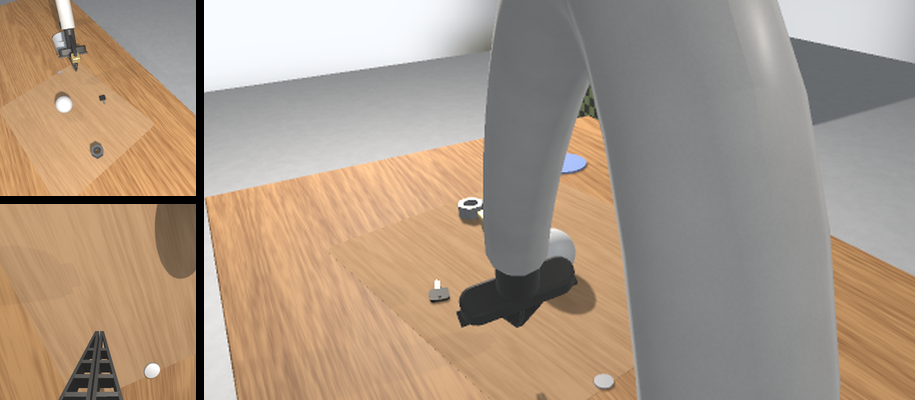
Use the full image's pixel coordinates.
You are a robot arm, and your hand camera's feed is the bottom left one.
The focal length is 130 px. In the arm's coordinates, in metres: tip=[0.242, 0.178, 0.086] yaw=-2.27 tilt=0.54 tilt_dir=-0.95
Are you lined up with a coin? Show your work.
Coin: pixel (152, 370)
Spot straight below the gripper: (97, 317)
Error right in the picture ≈ 0.069 m
Error up in the picture ≈ -0.075 m
Picture right, in the arm's axes = (cos(yaw), sin(yaw)) = (cos(-2.27), sin(-2.27)) = (-0.644, -0.765)
Picture up, in the arm's axes = (-sin(yaw), cos(yaw)) = (0.765, -0.644)
Move = error right · picture right + error up · picture up = 0.069 · (-0.644, -0.765) + (-0.075) · (0.765, -0.644) = (-0.102, -0.004) m
Target = tip + move = (0.242, 0.178) + (-0.102, -0.004) = (0.140, 0.174) m
Length of the move = √((-0.102)² + (-0.004)²) = 0.102 m
Lined up (within 0.02 m)? 0.102 ≥ 0.02, so no
